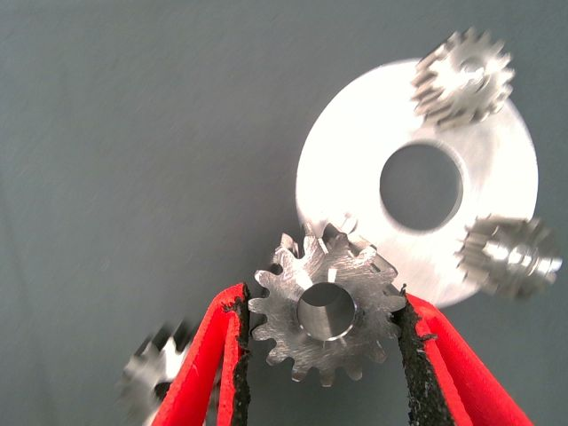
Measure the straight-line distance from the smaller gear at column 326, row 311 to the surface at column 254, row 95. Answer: 5.2 inches
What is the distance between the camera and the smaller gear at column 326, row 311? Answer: 3.8 inches
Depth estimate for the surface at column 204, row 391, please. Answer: 2.8 inches
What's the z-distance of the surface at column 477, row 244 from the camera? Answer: 7.2 inches
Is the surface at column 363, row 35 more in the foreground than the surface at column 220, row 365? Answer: No
